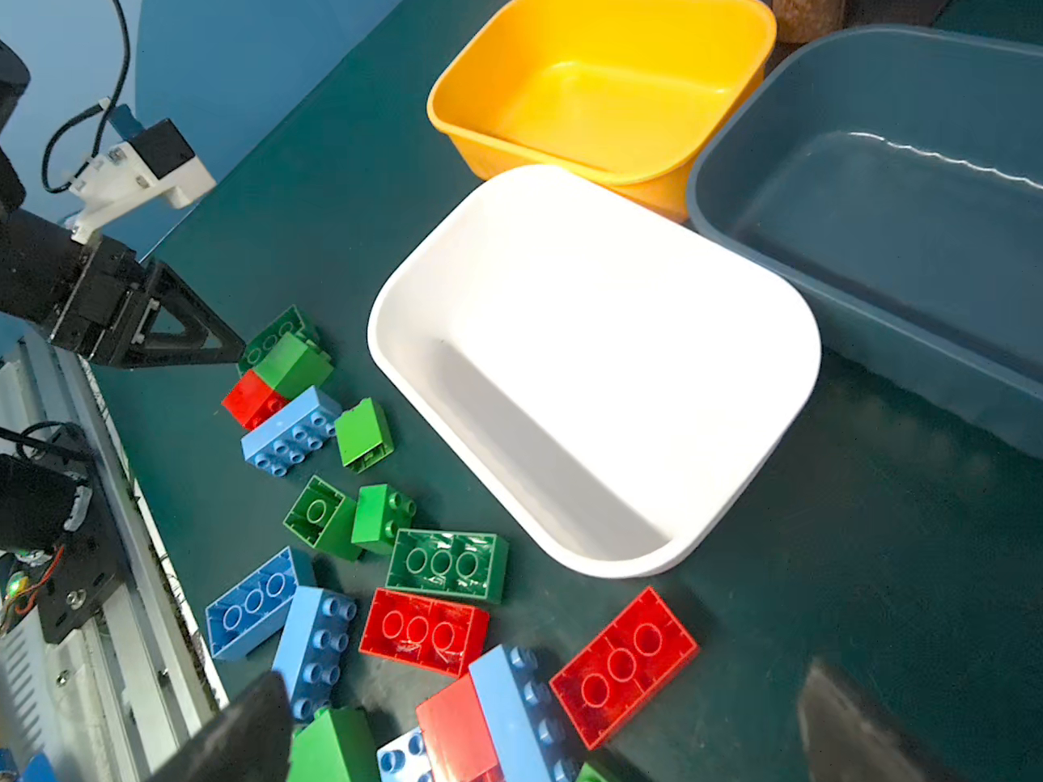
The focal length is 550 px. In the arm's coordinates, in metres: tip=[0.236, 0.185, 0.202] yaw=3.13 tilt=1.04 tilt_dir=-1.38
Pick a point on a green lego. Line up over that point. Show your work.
Green lego: pixel (332, 762)
Going straight down, the gripper lands at: (664, 716)
Offset right in the picture ≈ -0.157 m
Offset up in the picture ≈ -0.016 m
Picture right, in the arm's axes = (cos(yaw), sin(yaw)) = (cos(3.13), sin(3.13)) = (-1.000, 0.012)
Picture up, in the arm's axes = (-sin(yaw), cos(yaw)) = (-0.012, -1.000)
Move = offset right × picture right + offset up × picture up = -0.157 × (-1.000, 0.012) + (-0.016) × (-0.012, -1.000) = (0.157, 0.014) m
Target = tip + move = (0.236, 0.185) + (0.157, 0.014) = (0.393, 0.199) m
Distance to move = √(0.157² + 0.014²) = 0.158 m
Already lined up (within 0.02 m)? 0.158 ≥ 0.02, so no
